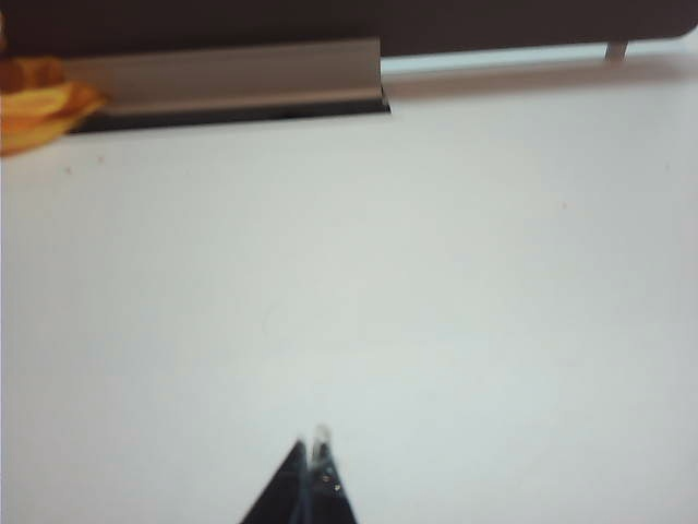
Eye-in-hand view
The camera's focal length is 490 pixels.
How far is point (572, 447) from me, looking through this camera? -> Close to 215 millimetres.
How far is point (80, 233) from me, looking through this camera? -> Close to 374 millimetres.
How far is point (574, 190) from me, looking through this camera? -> Close to 389 millimetres.
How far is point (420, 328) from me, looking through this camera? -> Close to 277 millimetres.
